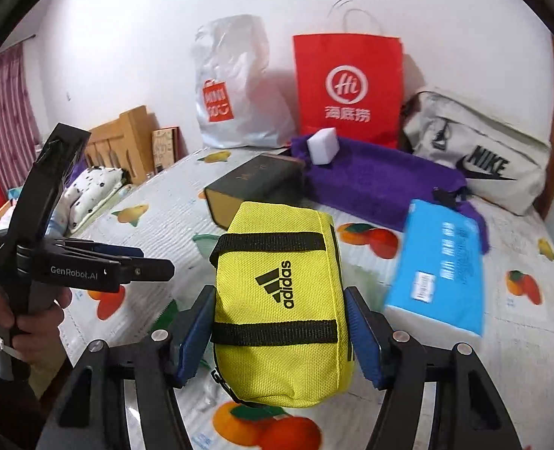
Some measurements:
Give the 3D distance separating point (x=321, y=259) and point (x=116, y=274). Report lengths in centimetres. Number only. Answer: 12.5
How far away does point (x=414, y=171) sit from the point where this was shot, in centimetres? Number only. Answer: 38.6
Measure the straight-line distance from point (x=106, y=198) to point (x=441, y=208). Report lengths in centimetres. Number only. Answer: 132.8
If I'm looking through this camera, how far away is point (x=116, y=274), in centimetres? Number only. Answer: 11.9
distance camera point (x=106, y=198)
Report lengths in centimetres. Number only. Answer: 97.3
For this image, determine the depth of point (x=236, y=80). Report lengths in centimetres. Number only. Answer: 41.1
